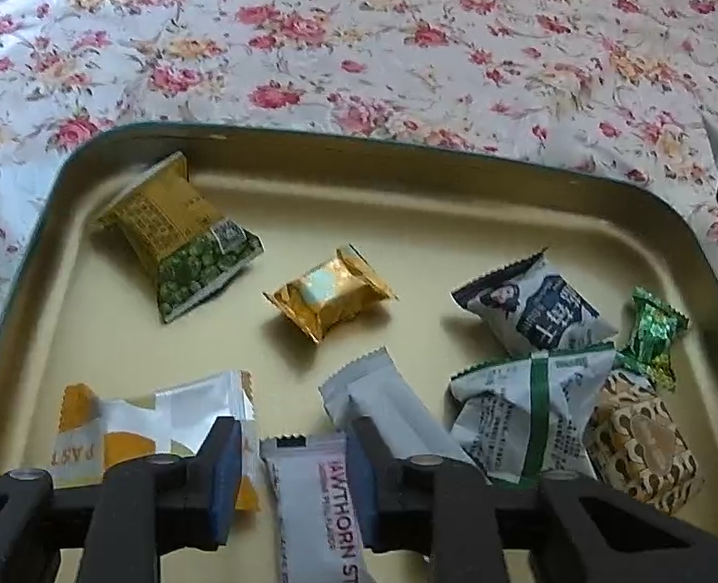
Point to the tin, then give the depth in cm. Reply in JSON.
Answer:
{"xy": [457, 178], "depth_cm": 29.1}

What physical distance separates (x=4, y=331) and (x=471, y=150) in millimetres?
225

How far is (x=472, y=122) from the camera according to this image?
0.32 m

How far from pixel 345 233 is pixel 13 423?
163mm

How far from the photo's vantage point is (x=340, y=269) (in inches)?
9.85

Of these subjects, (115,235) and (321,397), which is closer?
(321,397)

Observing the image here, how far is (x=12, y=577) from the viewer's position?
6.4cm

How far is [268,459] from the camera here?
20.4cm

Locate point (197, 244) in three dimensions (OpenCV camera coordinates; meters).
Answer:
(-0.064, -0.019, 0.242)

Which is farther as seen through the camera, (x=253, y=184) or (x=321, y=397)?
(x=253, y=184)

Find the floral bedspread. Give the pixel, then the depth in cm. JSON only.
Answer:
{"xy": [373, 20], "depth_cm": 37.1}

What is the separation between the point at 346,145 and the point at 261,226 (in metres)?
0.05

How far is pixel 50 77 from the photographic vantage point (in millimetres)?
300

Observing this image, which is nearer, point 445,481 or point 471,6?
point 445,481

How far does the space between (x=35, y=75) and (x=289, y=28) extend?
0.505ft

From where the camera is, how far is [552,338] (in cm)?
23.7

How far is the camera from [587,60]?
381mm

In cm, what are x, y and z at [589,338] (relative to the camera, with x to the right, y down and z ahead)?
(9.4, 1.9, 24.0)

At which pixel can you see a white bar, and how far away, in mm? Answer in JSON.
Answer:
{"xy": [319, 527], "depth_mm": 189}

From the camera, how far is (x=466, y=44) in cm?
37.1
